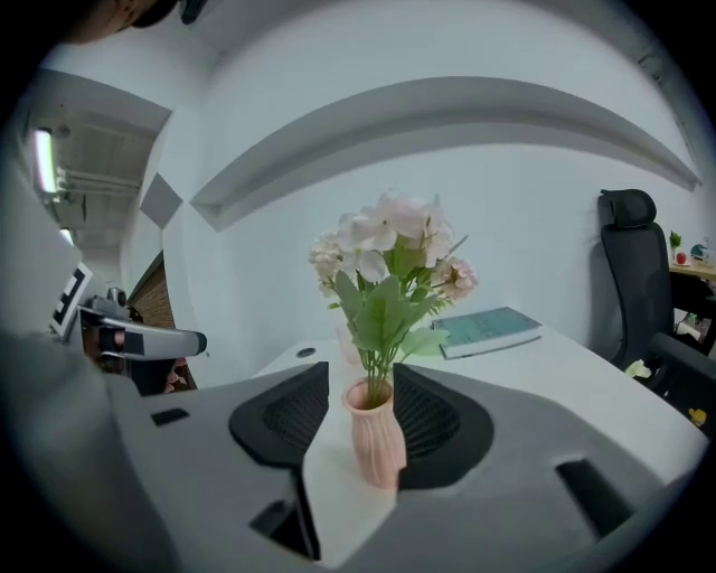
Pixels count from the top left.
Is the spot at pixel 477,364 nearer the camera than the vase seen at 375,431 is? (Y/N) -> N.
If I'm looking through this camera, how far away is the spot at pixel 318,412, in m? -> About 0.082 metres.
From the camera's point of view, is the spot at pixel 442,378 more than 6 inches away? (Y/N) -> N.
